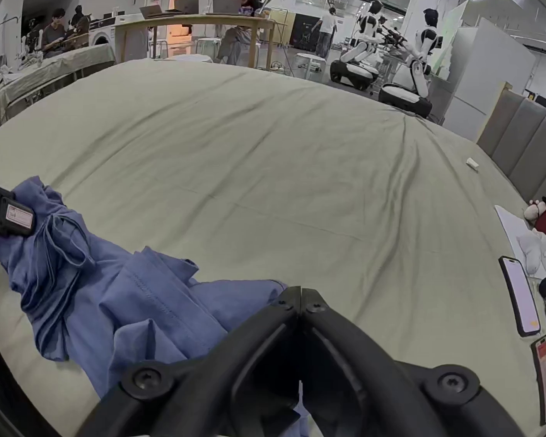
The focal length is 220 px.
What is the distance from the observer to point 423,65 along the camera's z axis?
1.783 metres

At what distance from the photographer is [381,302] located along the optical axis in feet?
0.671

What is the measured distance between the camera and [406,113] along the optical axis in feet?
2.471

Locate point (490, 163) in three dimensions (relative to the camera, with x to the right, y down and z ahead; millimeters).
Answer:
(878, -202, 572)

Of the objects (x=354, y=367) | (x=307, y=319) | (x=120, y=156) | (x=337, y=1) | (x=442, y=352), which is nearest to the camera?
(x=354, y=367)

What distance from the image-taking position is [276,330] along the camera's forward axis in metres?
0.077

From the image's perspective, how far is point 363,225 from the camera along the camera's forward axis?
0.278 m

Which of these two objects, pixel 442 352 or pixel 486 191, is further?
pixel 486 191

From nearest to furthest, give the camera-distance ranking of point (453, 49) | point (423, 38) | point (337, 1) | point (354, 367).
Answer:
1. point (354, 367)
2. point (423, 38)
3. point (453, 49)
4. point (337, 1)

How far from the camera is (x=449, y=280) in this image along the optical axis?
0.225m

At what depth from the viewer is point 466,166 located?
1.602 ft

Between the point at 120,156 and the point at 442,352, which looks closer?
the point at 442,352

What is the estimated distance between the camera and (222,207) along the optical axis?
0.269 metres

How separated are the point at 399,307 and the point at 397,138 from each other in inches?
19.34

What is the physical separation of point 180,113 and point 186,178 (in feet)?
0.774

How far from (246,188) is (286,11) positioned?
820.5cm

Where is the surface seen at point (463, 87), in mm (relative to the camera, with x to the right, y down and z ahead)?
(2332, -1594, 1665)

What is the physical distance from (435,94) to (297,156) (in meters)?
3.584

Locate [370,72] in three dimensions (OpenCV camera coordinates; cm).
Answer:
(151.0, -233.4, 273.8)

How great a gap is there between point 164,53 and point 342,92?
369.1cm

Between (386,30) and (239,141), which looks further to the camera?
(386,30)

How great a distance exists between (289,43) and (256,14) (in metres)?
6.181

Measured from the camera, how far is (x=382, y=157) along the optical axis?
1.358 ft
